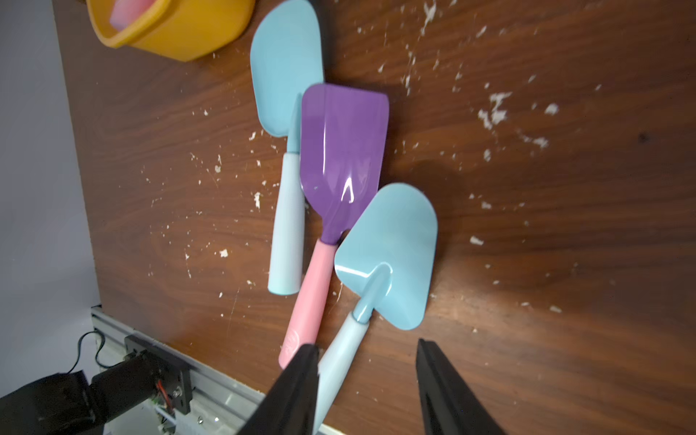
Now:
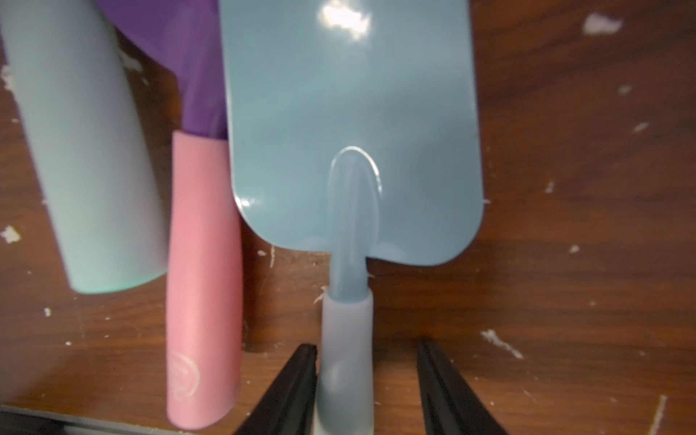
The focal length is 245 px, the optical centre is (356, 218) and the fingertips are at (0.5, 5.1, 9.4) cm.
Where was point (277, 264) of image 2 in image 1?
[340, 300]
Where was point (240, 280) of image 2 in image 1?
[324, 303]
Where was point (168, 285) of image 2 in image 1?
[297, 298]
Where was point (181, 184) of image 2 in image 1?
[314, 259]
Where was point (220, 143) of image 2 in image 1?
[333, 247]
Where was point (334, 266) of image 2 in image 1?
[359, 303]
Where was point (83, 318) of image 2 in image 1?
[236, 303]
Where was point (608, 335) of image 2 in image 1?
[496, 385]
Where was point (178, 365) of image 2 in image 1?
[292, 336]
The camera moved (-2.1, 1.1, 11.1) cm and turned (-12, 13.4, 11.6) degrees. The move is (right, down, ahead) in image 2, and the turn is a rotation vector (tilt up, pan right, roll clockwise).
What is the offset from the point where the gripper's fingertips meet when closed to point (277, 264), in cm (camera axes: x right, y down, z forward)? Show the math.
Match in image 1: (340, 300)
Lens distortion: small, but non-square pixels can throw off triangulation
Depth by eye ≈ 10.0 cm
Right of the camera = (x - centre x) * depth / focal length = (277 - 356) * 10.0 / 245 = -3.2 cm
Down from the camera = (y - centre y) * depth / focal length = (264 - 218) * 10.0 / 245 = 1.9 cm
Offset = (right, down, depth) - fingertips = (-3.2, 1.9, 10.0) - (0.5, 5.1, 9.4) = (-3.7, -3.2, 0.6) cm
Would closing now pinch that exact spot? no
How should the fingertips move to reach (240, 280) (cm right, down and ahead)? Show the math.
Match in image 1: (324, 303)
Lens distortion: small, but non-square pixels can throw off triangulation
Depth by eye ≈ 9.1 cm
Right of the camera = (x - centre x) * depth / focal length = (240 - 356) * 9.1 / 245 = -4.3 cm
Down from the camera = (y - centre y) * depth / focal length = (280 - 218) * 9.1 / 245 = 2.3 cm
Offset = (right, down, depth) - fingertips = (-4.3, 2.3, 9.1) - (0.5, 5.1, 9.4) = (-4.8, -2.8, -0.3) cm
Would closing now pinch that exact spot? no
